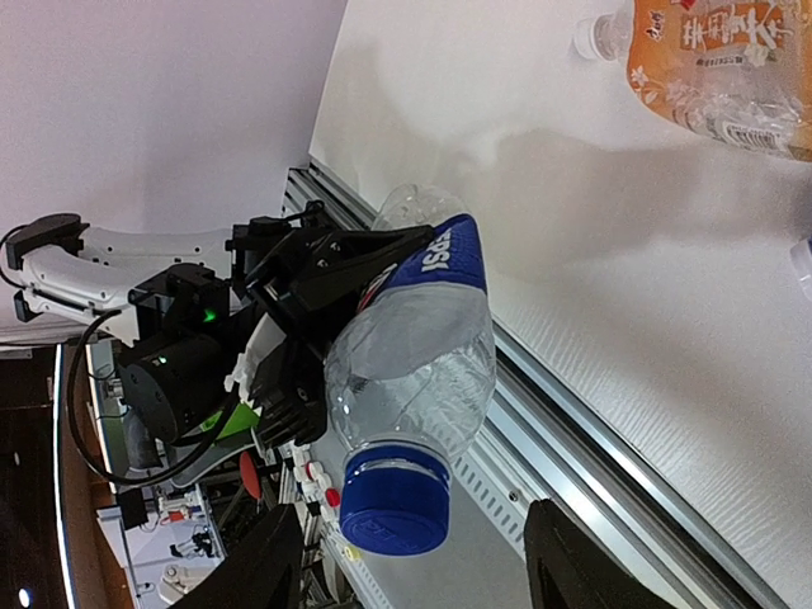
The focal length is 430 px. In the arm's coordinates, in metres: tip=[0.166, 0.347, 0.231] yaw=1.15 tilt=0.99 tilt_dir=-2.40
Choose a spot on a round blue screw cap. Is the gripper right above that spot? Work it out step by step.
Round blue screw cap: at (396, 500)
Where the gripper would land: (706, 362)
Gap right in the picture ≈ -0.011 m
Gap up in the picture ≈ 0.000 m
Picture right, in the arm's axes = (cos(yaw), sin(yaw)) = (cos(1.15), sin(1.15)) = (0.408, 0.913)
Picture up, in the arm's axes = (-sin(yaw), cos(yaw)) = (-0.913, 0.408)
Move = gap right × picture right + gap up × picture up = -0.011 × (0.408, 0.913) + 0.000 × (-0.913, 0.408) = (-0.004, -0.010) m
Goal = tip + move = (0.166, 0.347) + (-0.004, -0.010) = (0.162, 0.337) m
Length of the move = √((-0.004)² + (-0.010)²) = 0.011 m
Lined up (within 0.02 m)? 0.011 < 0.02, so yes
